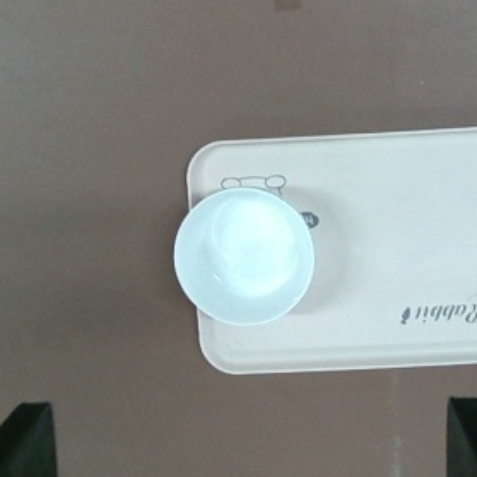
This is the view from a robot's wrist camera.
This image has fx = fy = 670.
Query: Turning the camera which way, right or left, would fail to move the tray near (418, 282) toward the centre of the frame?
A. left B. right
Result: A
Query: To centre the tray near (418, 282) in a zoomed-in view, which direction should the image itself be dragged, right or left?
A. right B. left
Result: B
